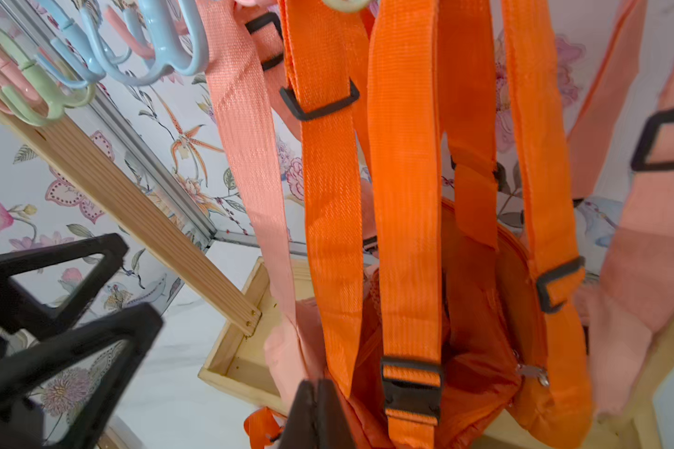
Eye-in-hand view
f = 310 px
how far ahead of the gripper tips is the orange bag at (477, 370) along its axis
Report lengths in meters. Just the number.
0.176
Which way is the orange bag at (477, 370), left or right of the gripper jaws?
right
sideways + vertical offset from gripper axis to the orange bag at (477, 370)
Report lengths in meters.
right: 0.176 / down: 0.199
